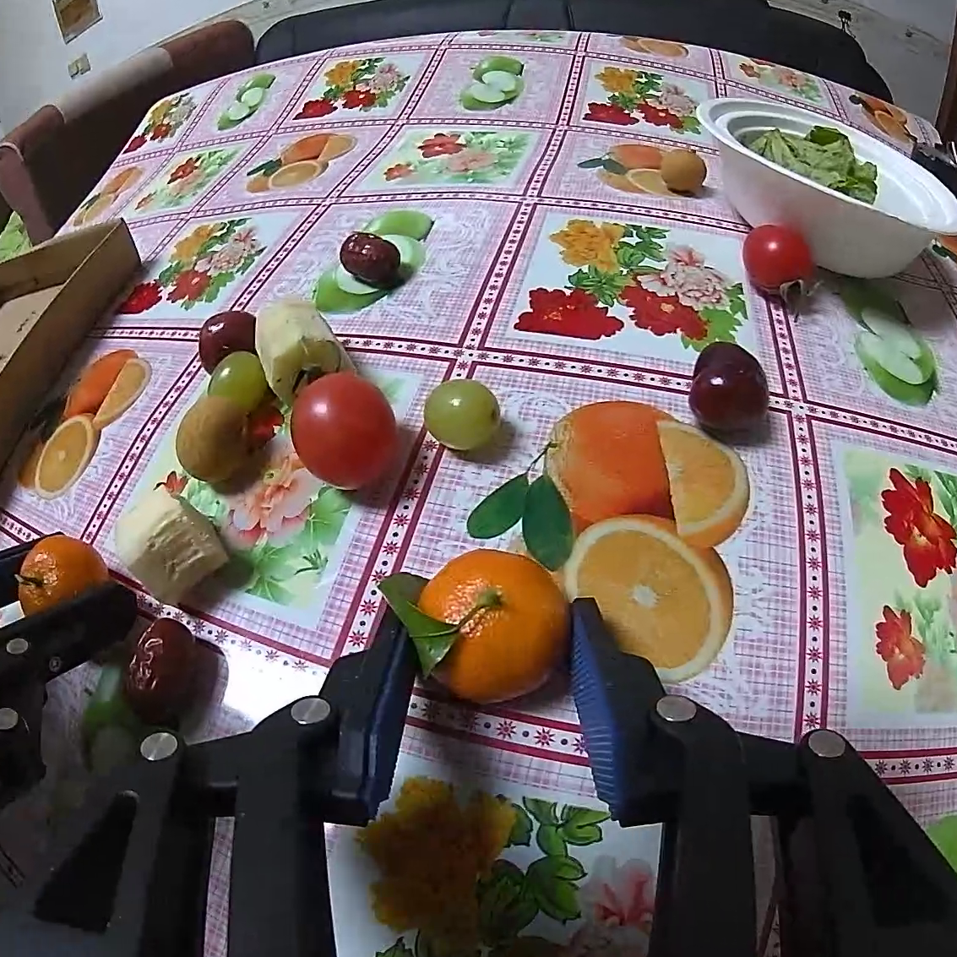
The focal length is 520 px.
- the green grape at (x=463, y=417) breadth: 0.022 meters.
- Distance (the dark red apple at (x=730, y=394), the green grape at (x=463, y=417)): 0.081 meters.
